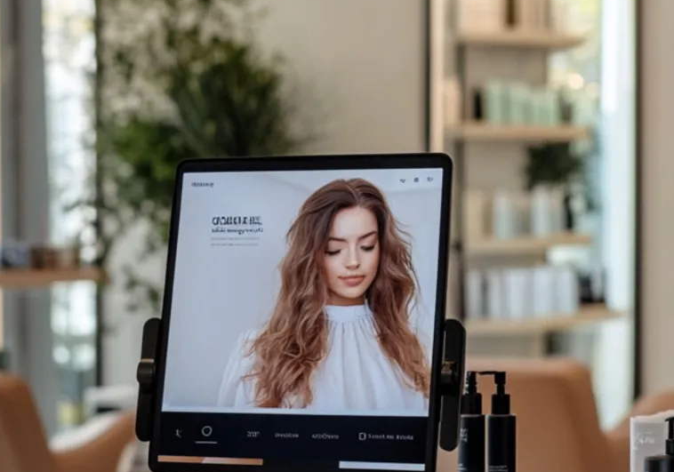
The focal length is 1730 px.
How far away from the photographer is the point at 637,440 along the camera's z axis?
6.50 feet

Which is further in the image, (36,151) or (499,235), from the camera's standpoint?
(36,151)

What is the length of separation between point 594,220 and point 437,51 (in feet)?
2.83

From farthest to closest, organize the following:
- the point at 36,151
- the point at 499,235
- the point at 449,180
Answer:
the point at 36,151
the point at 499,235
the point at 449,180

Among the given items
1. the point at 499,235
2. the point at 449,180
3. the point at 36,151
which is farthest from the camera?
the point at 36,151

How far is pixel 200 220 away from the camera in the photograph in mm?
2112

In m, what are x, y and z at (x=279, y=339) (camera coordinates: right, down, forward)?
(-0.07, 0.12, 2.03)

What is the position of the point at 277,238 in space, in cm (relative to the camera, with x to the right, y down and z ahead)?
(-7, 0, 206)

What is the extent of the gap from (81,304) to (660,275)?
2.64 m

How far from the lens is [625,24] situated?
20.8 ft

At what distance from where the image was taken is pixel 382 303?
2010mm

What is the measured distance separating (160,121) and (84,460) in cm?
207

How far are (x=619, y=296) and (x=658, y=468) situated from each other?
178 inches

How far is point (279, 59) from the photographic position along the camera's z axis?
6.62 metres

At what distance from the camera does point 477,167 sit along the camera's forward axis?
641cm

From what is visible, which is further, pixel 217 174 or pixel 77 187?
pixel 77 187

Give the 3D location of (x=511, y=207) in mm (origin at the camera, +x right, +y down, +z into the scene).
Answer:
(640, -104, 6361)

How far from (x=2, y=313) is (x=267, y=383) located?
5881 millimetres

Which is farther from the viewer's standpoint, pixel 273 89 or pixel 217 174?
pixel 273 89

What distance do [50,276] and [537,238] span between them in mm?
1869

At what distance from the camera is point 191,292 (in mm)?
2091

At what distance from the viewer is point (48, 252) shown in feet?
22.2

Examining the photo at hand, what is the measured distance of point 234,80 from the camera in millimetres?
6486
